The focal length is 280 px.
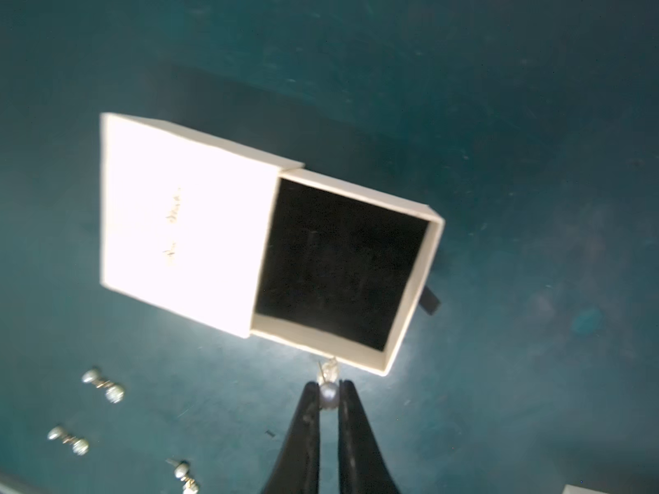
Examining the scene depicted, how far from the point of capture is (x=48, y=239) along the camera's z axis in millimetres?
181

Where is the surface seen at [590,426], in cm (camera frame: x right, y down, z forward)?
(14.5, 9.3, 16.0)

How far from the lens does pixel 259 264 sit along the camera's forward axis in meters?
0.123

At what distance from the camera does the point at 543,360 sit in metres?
0.154

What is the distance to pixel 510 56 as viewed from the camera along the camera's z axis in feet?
0.394

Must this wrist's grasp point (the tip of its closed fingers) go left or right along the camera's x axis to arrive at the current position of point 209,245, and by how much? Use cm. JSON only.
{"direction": "left", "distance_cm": 5.2}

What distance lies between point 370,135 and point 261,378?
0.514 feet

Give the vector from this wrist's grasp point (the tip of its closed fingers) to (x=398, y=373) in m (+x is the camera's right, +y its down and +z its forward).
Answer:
(0.044, 0.021, 0.073)

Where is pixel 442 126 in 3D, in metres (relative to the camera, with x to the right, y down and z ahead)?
(0.053, -0.053, 0.131)

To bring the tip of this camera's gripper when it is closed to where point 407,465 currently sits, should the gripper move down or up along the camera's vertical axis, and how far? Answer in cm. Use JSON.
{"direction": "down", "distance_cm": 8.5}

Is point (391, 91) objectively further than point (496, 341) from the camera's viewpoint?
No

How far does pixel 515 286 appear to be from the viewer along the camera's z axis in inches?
5.74

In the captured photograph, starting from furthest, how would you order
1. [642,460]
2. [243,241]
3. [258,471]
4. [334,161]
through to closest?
[258,471]
[642,460]
[334,161]
[243,241]

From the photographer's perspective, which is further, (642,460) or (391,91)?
(642,460)

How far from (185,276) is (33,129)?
140mm

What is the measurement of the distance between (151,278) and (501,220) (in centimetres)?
17.3

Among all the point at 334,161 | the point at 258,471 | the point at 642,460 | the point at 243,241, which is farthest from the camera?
the point at 258,471

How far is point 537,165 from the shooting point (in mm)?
130

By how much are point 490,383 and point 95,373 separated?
10.79 inches

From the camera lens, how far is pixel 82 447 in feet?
0.763

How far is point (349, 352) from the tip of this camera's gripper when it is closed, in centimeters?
4.0

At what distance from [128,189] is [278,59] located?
0.090 metres

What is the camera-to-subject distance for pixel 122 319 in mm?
190

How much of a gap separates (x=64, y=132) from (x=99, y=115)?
2.8 centimetres

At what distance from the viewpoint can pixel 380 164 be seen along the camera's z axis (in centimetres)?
13.9

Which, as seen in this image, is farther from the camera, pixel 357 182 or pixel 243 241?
pixel 357 182

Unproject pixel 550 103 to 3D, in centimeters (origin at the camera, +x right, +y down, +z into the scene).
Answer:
(9.6, -5.9, 12.3)
